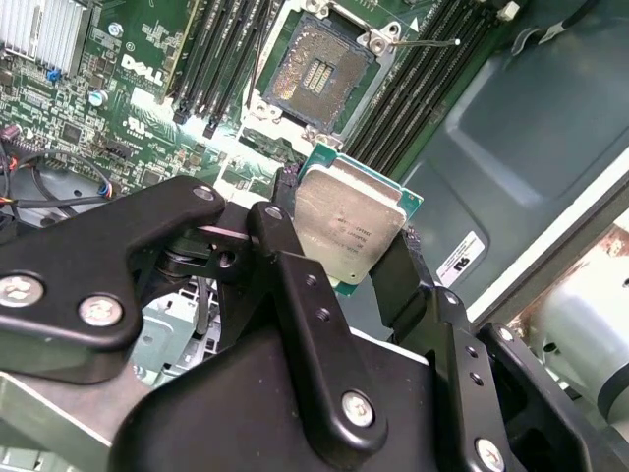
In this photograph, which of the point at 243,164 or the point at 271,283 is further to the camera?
the point at 243,164

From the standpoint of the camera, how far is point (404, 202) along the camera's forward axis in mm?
150

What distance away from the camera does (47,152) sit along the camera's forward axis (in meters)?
0.27

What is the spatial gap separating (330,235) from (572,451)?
0.09 meters

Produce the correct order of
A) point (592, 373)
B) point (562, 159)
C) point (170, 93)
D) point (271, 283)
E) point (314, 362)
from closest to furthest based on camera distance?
point (314, 362) < point (271, 283) < point (562, 159) < point (170, 93) < point (592, 373)

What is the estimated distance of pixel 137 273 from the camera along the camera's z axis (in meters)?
0.09

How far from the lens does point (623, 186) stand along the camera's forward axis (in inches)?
5.31

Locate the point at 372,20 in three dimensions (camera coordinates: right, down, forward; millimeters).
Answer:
(37, -130, 236)

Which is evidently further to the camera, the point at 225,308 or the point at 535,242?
the point at 535,242

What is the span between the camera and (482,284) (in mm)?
179

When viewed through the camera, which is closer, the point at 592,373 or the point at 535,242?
the point at 535,242

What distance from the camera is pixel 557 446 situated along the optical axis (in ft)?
0.29

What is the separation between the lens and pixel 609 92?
16.1cm

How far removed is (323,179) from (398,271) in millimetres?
42

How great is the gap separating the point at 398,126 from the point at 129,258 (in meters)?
0.23

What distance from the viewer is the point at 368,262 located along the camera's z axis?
0.506ft

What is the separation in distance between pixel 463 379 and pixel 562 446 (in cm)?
2.9

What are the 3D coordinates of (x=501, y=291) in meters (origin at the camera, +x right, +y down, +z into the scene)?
(0.078, 0.024, 0.159)

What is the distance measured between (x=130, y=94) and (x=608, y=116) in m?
0.26

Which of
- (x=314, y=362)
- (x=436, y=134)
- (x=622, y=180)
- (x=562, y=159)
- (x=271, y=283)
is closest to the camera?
(x=314, y=362)

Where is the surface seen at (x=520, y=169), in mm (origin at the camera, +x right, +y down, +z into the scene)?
(101, -31, 188)

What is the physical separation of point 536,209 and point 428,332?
0.10 metres

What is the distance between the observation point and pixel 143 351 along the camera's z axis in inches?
10.37
